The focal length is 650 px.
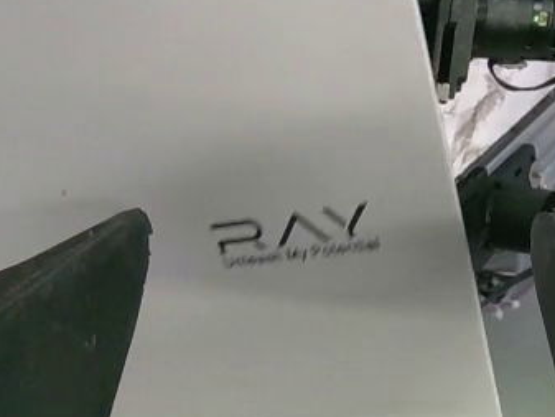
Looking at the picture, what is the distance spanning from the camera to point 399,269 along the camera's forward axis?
0.579ft

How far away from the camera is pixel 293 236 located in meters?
0.16

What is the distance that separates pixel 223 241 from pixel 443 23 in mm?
186

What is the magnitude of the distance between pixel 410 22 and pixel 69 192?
86 millimetres

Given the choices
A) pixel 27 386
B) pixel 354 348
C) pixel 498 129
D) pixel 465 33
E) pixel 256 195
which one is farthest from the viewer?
pixel 498 129

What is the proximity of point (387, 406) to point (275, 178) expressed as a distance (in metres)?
0.10

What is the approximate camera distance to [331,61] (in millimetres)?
147

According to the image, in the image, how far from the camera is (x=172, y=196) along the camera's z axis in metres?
0.15

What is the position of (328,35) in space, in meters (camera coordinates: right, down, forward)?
(0.012, -0.039, 0.144)

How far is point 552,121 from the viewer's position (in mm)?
687

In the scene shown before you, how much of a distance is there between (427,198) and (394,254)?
0.02 m

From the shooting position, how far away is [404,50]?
0.15 m

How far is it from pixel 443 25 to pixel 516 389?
540 millimetres

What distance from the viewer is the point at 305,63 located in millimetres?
145

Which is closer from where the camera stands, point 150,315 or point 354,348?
point 150,315

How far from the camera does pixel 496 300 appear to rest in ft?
2.07

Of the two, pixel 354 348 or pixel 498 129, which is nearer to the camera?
pixel 354 348

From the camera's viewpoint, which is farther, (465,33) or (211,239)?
(465,33)

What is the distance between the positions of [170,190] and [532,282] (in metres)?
0.62

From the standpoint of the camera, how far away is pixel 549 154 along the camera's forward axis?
693 millimetres

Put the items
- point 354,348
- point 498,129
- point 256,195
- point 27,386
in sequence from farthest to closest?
point 498,129
point 354,348
point 256,195
point 27,386

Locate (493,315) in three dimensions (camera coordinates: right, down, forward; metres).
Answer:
(0.216, 0.107, 0.635)

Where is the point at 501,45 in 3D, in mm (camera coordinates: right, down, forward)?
(119, -86, 325)
